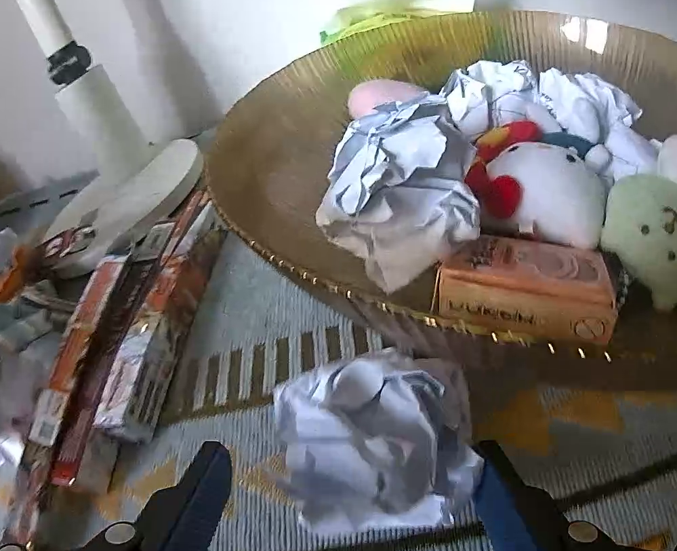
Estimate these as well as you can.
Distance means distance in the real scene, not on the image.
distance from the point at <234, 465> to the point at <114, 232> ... 20.3 cm
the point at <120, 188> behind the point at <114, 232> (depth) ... 5.2 cm
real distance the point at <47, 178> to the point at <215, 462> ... 49.3 cm
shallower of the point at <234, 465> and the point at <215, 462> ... the point at <215, 462>
